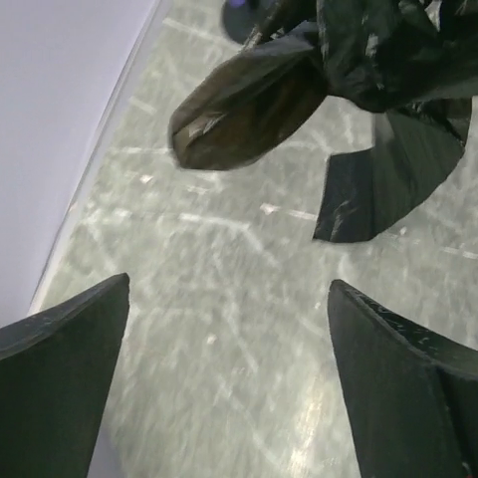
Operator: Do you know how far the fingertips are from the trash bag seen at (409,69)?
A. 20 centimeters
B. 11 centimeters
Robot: B.
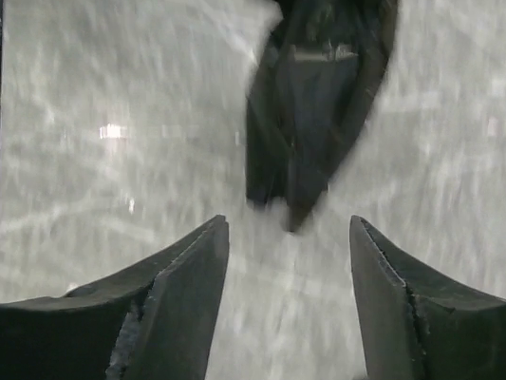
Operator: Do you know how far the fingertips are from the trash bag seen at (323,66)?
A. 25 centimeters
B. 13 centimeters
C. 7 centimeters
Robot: B.
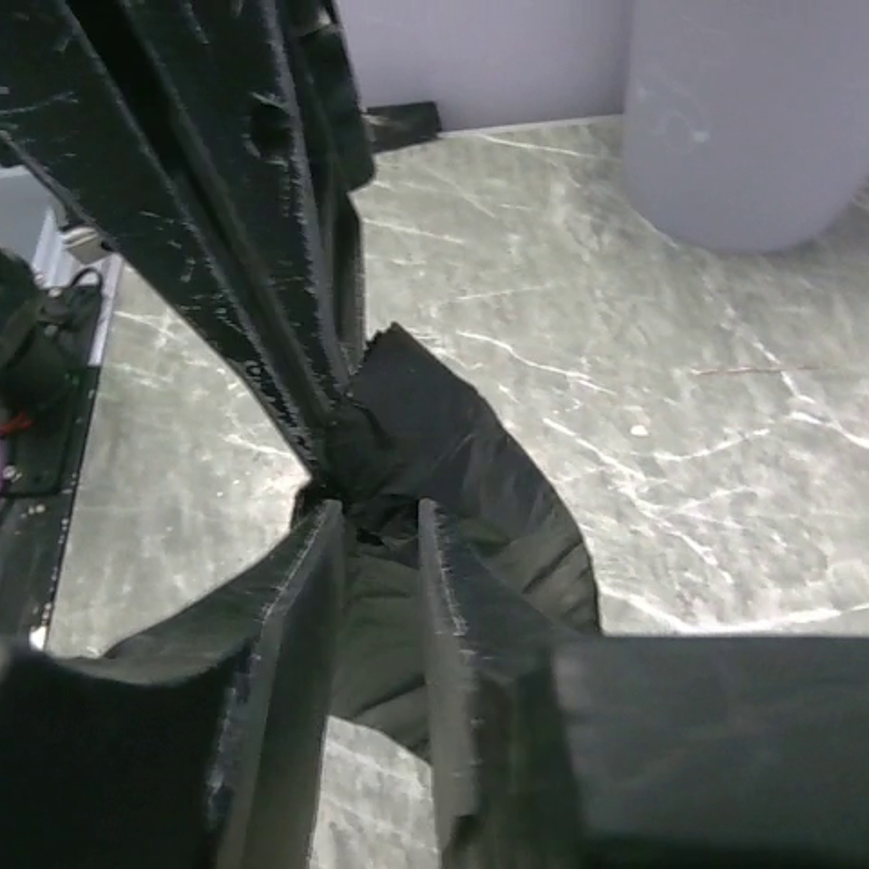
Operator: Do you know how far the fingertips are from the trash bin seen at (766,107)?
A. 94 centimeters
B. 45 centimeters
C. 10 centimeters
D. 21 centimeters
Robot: B.
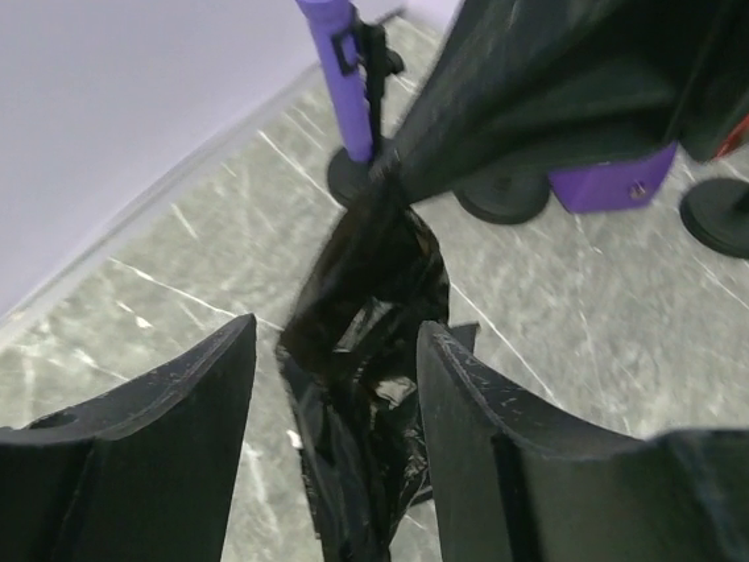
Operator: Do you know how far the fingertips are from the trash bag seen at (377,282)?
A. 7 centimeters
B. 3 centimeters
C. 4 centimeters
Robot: B.
